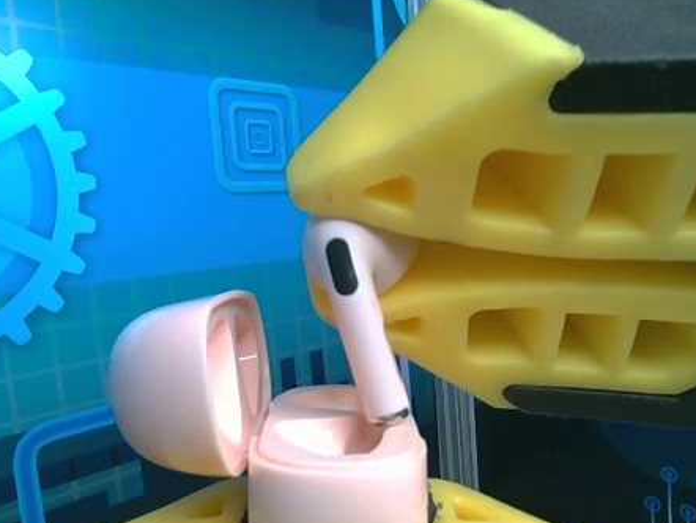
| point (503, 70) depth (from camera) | 7 centimeters |
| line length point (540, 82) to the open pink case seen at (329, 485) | 5 centimeters |
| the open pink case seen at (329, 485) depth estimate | 6 centimeters |
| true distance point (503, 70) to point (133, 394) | 5 centimeters |
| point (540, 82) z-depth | 6 centimeters |
